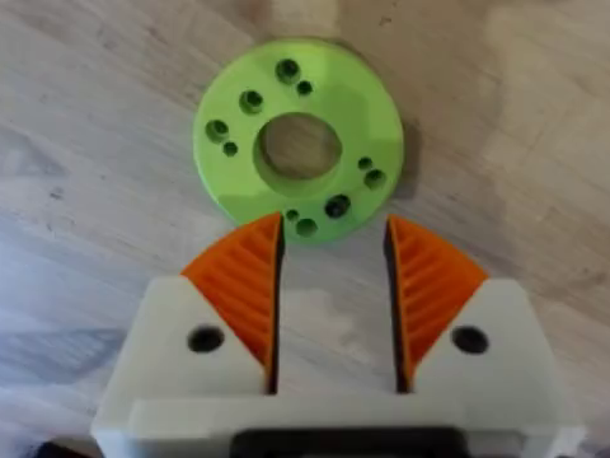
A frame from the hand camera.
* **nearest pick (the spot at pixel (477, 117), the spot at pixel (299, 261)):** The spot at pixel (477, 117).
* **depth of the spot at pixel (31, 66):** 0.204 meters.
* **which farther the spot at pixel (420, 214) vs the spot at pixel (89, 36):** The spot at pixel (420, 214).
* **straight-line distance the spot at pixel (477, 117) to the spot at pixel (37, 225):** 0.223 meters.
* **distance between the spot at pixel (299, 261) and the spot at pixel (47, 326):** 0.157 meters.
* **measured distance the spot at pixel (420, 214) to the spot at pixel (89, 36):** 0.167 meters.
* **lens-to-spot at pixel (37, 225) distance:** 0.245 meters.
* **distance camera to the spot at pixel (47, 326):** 0.280 meters.
